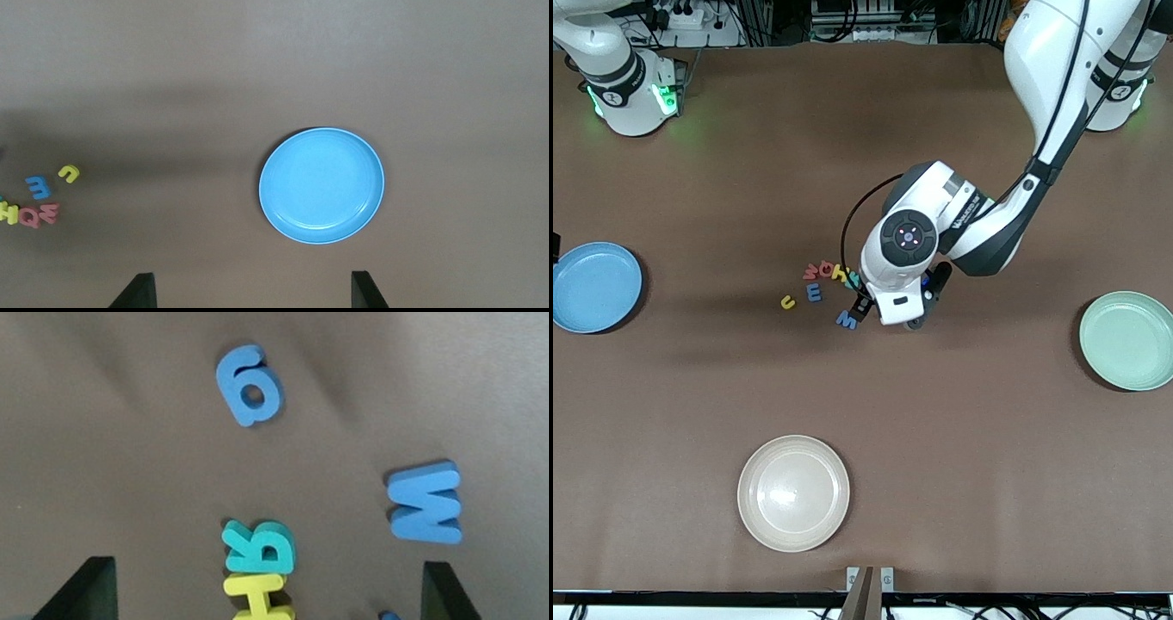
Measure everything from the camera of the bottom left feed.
Prompt: Report the distance the teal letter located at x=258, y=548 lies ahead of the fingertips along the gripper's heading.
Response: 8.5 centimetres

Prompt: Do we move right or left to line up with the teal letter located at x=258, y=548?
Response: left

